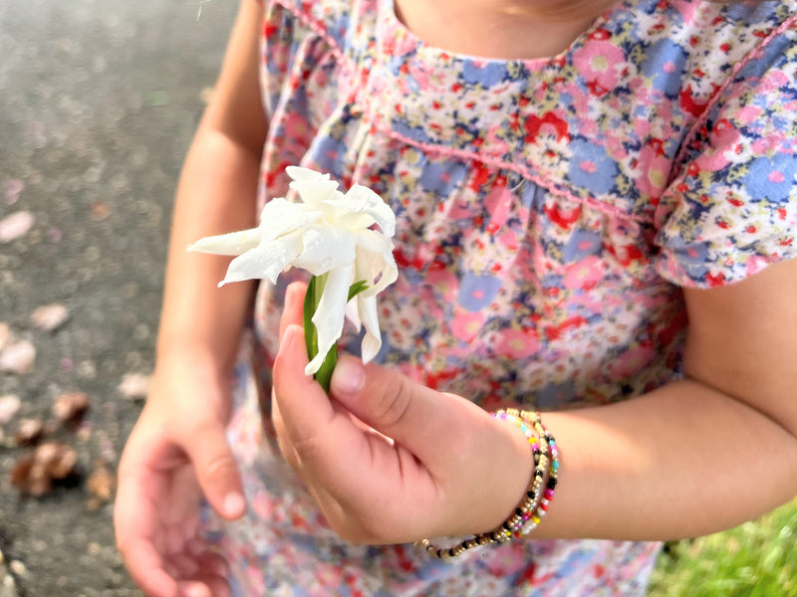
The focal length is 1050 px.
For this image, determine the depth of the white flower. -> 25.2 cm
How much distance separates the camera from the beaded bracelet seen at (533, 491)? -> 33.5 cm
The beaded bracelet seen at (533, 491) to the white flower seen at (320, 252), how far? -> 12.6 cm
